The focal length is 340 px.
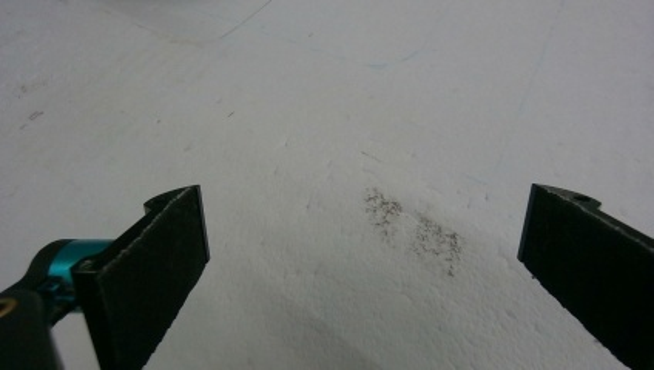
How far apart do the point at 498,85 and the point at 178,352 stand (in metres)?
0.22

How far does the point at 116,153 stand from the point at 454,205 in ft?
0.61

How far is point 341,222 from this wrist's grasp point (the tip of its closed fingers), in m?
0.05

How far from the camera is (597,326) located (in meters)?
0.07

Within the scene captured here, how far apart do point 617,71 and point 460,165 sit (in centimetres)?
12.7

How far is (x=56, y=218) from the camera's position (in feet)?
0.56

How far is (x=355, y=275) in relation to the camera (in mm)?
147

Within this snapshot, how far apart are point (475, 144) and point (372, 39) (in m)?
0.11

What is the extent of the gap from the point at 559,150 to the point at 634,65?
92 mm

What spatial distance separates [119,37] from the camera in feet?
0.82

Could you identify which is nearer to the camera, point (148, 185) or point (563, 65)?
point (148, 185)

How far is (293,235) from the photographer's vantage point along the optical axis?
15.8cm

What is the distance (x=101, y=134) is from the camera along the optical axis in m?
0.20

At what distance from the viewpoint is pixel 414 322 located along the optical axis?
0.14 m

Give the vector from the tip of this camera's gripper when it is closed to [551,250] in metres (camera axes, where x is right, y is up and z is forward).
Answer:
(0.047, -0.010, -0.030)

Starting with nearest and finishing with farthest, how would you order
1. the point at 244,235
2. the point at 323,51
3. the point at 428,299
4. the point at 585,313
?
the point at 585,313 → the point at 428,299 → the point at 244,235 → the point at 323,51

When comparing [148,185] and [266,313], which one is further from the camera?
[148,185]

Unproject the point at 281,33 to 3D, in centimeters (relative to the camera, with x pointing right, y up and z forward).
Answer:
(-3.3, 11.0, 24.2)

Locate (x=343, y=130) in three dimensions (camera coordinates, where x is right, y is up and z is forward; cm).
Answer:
(0.9, 3.1, 19.1)

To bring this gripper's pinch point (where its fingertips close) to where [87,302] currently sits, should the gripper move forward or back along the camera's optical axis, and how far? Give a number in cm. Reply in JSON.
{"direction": "back", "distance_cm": 5.6}

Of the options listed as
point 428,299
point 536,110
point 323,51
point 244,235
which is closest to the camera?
point 428,299

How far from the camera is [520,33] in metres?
0.23

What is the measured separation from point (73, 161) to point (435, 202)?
201 mm

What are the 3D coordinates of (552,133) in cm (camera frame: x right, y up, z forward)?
(12.3, 2.8, 18.1)

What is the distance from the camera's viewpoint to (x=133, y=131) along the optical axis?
0.653 ft

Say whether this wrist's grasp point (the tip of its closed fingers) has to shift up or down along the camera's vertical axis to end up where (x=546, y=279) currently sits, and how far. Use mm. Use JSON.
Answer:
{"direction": "down", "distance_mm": 18}

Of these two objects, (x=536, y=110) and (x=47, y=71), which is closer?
(x=536, y=110)
